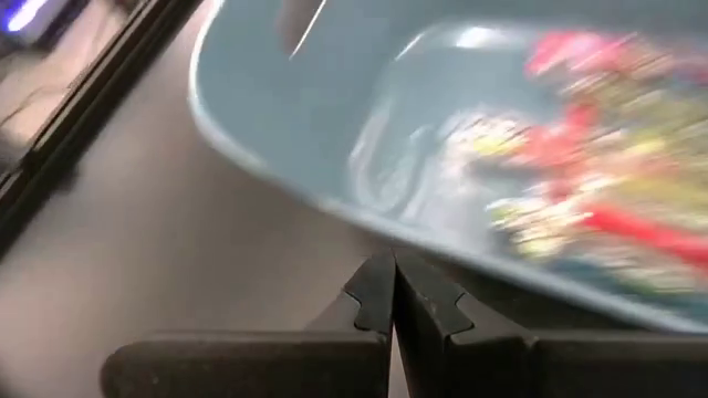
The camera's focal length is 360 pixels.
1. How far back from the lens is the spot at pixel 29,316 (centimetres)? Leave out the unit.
25.2
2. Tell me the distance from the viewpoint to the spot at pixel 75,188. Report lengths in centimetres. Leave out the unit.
28.7
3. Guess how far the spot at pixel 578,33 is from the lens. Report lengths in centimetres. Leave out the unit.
21.3
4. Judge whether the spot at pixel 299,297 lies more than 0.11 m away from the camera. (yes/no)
Yes.
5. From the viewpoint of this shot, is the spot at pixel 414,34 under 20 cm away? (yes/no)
No.
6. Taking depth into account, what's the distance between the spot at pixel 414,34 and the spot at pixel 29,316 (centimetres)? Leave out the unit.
33.6
